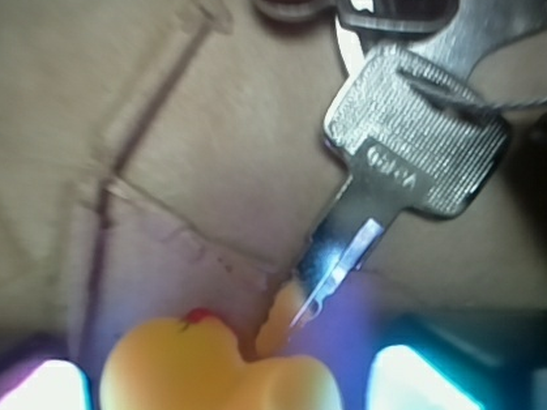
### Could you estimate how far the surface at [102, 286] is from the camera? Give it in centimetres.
8.0 cm

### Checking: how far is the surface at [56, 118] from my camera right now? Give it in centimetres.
7.8 cm

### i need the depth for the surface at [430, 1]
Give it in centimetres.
7.5 cm

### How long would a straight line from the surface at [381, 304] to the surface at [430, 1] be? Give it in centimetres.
5.3 cm

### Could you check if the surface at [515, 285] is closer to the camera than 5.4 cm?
No

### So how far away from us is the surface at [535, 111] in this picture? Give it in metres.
0.078 m

